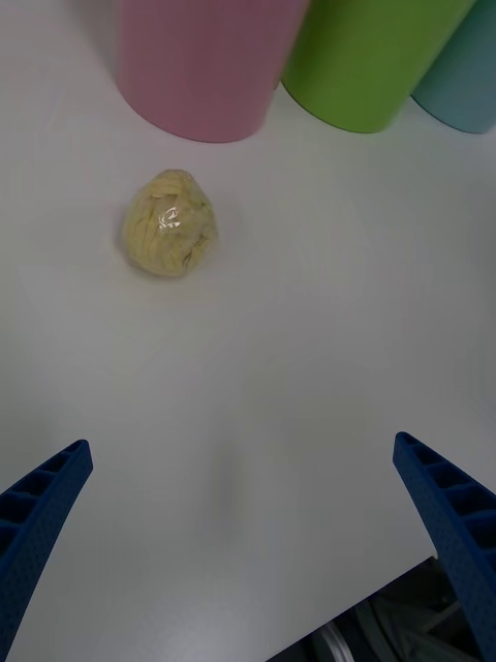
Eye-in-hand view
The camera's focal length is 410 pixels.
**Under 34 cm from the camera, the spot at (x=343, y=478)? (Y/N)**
Y.

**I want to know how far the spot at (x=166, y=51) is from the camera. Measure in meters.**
About 0.305 m.

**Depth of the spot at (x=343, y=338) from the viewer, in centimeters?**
About 30.8 cm.

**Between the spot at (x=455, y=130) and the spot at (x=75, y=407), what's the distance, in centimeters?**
About 55.6 cm.

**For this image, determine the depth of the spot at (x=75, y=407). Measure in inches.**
About 9.2 in.

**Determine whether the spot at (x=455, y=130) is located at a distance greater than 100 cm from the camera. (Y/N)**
N.

